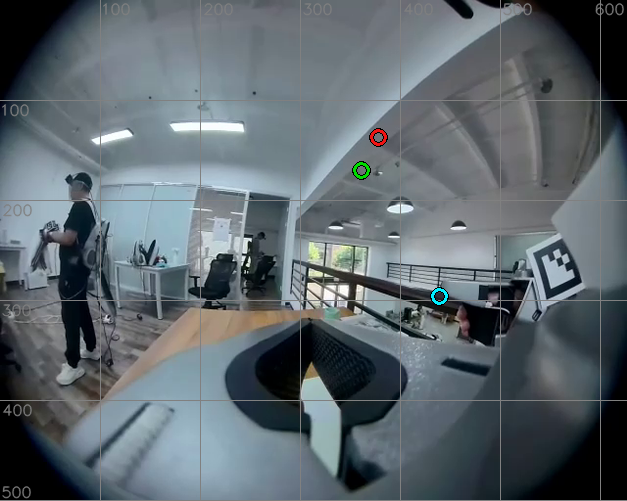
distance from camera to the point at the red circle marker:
3.3 ft.
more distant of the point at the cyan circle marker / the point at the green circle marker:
The point at the green circle marker.
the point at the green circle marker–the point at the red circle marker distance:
9.8 ft.
